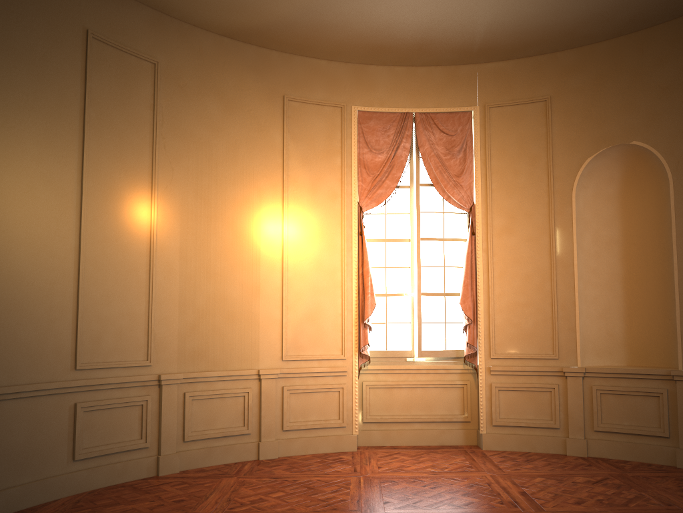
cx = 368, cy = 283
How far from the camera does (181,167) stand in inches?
222

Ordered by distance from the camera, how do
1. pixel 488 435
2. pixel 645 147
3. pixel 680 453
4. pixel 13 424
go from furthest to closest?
1. pixel 488 435
2. pixel 645 147
3. pixel 680 453
4. pixel 13 424

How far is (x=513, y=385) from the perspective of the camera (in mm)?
6272

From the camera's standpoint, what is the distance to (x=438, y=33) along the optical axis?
5.98m

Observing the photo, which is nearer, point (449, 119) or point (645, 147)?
point (645, 147)

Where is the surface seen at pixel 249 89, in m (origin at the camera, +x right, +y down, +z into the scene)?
(-1.24, -2.02, 6.15)

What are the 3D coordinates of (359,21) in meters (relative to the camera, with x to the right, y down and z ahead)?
(-0.09, -2.55, 5.74)

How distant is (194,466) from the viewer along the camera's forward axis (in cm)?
549

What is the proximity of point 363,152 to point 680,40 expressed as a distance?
3.30 meters

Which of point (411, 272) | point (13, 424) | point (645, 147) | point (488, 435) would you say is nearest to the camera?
point (13, 424)

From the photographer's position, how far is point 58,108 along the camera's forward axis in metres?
4.68

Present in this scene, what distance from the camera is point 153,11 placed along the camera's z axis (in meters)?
5.51

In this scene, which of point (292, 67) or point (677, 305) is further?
point (292, 67)

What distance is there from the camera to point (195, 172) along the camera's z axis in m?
5.72

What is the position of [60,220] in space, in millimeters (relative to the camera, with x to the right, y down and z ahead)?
(-2427, -496, 4655)

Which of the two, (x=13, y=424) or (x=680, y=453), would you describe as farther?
(x=680, y=453)

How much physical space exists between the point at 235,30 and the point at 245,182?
150cm

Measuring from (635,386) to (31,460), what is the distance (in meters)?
5.30

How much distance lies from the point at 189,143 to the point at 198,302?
1.53 meters

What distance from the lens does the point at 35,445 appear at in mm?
4388

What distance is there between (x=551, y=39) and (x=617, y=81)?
0.80m

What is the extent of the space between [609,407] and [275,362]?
3396 millimetres

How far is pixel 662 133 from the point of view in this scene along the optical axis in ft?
18.9
